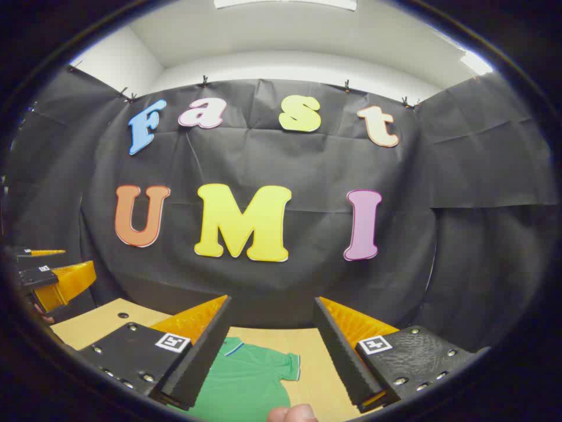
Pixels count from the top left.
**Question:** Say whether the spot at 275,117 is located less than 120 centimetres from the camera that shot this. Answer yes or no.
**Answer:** yes

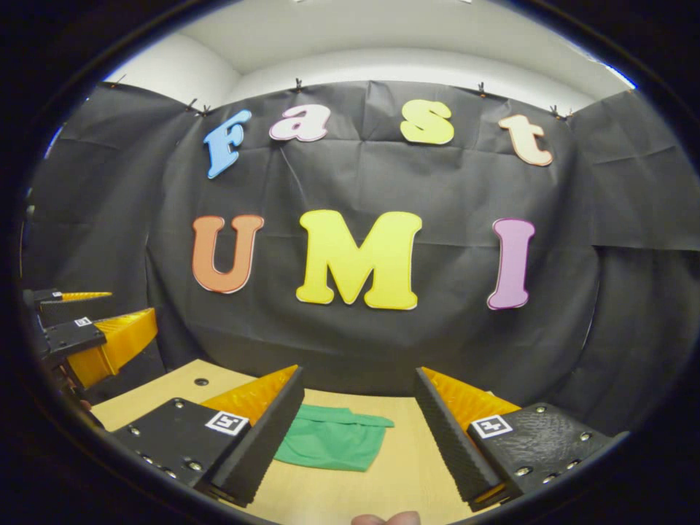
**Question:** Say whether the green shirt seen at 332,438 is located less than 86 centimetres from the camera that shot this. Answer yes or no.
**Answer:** yes

